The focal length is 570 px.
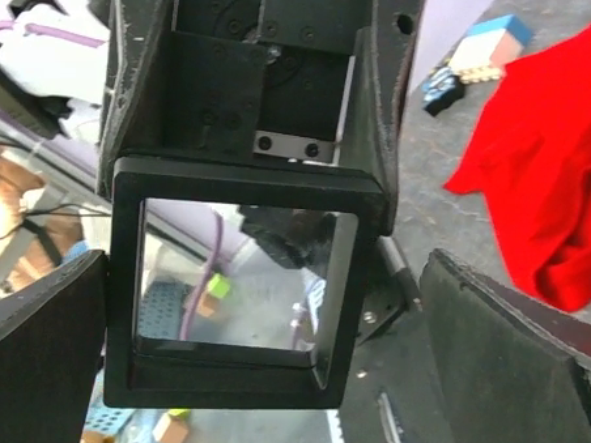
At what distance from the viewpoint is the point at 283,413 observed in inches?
22.60

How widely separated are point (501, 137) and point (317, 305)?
0.265m

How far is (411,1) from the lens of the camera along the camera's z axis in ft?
0.644

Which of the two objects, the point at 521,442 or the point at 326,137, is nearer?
the point at 521,442

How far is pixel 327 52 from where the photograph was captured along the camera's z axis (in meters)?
0.219

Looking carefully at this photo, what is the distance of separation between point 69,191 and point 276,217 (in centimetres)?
45.6

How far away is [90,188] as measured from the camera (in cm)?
83.9

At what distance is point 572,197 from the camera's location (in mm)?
401

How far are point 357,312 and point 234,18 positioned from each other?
13.3cm

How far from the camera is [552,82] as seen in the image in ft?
1.668

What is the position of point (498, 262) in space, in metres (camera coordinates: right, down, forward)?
(0.160, 0.031, 0.453)

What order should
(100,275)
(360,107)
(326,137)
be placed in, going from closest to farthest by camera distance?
(100,275), (360,107), (326,137)

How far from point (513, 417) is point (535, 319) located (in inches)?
0.65

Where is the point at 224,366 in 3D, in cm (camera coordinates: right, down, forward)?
(-2.0, 4.1, 16.1)

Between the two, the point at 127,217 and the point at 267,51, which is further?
the point at 267,51

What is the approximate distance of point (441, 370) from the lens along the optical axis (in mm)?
136

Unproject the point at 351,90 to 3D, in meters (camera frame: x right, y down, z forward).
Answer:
(0.021, -0.049, 0.212)

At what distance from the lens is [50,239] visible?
36.41 inches

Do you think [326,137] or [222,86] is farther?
[326,137]

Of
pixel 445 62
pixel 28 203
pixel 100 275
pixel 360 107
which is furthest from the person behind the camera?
pixel 28 203

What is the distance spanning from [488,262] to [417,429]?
5.58 inches

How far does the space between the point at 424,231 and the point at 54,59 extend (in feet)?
1.192

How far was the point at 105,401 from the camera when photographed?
150 millimetres
